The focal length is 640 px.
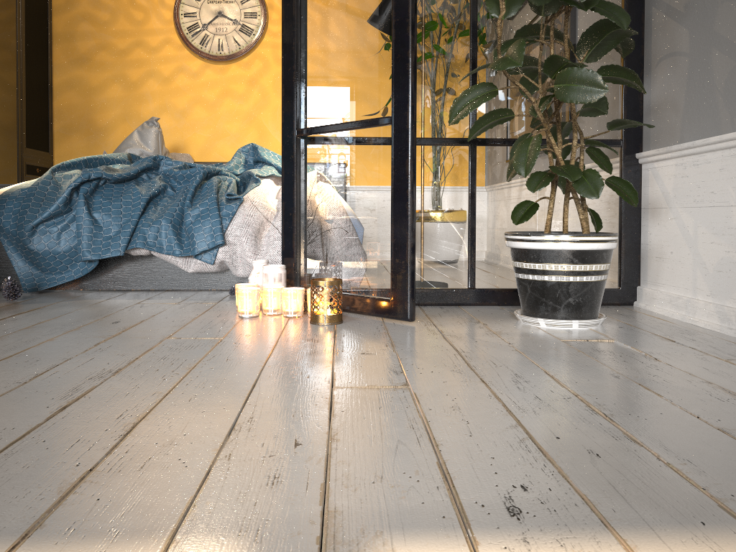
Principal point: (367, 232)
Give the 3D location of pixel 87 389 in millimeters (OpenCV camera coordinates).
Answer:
(-555, 310, 1257)

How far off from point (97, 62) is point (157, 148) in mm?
1377

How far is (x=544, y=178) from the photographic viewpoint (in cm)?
201

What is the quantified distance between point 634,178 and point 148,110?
3.84m

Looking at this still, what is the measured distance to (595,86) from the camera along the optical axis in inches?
70.2

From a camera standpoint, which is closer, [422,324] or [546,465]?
[546,465]

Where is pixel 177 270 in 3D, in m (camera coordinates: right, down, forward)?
(-0.87, 0.18, 2.92)

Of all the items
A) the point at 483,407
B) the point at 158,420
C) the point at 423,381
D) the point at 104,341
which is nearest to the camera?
the point at 158,420

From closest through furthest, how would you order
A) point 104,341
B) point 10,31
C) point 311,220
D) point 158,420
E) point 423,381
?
point 158,420, point 423,381, point 104,341, point 311,220, point 10,31

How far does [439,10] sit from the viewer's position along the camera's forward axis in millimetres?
2447

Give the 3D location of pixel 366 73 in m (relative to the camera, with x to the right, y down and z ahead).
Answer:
(-0.01, -0.54, 2.15)

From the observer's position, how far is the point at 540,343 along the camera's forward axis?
173 cm

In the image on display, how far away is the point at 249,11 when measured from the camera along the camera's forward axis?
499 cm

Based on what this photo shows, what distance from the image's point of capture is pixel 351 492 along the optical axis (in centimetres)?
79

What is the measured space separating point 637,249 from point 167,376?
1.88 meters

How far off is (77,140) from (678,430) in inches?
196

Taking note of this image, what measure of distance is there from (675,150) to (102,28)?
4.41 meters

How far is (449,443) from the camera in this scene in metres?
0.96

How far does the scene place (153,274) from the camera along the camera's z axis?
9.58 ft

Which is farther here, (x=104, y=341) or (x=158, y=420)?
(x=104, y=341)

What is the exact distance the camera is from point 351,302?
2199 millimetres

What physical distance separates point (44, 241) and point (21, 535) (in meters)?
2.35
